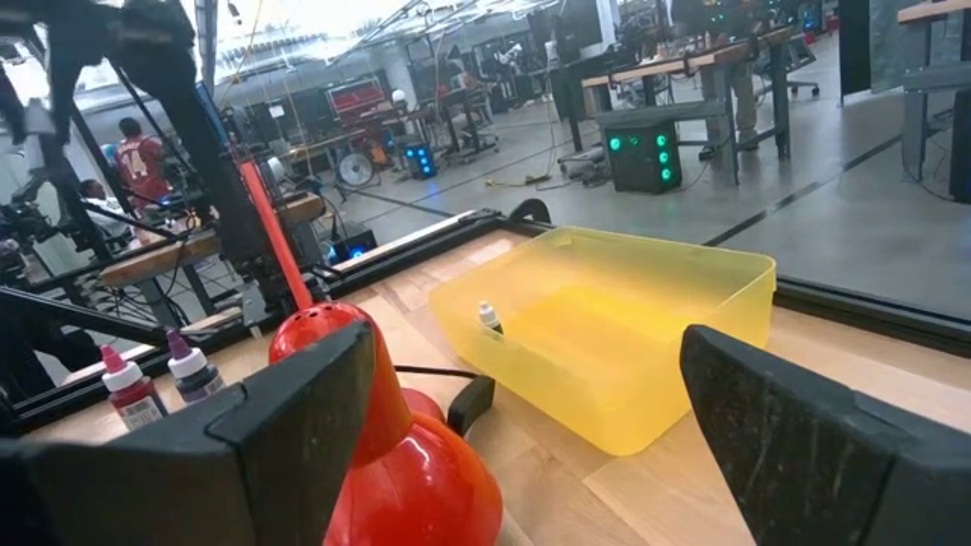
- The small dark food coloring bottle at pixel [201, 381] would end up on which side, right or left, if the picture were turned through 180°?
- Right.
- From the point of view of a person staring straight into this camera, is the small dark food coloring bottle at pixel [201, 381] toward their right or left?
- Right.
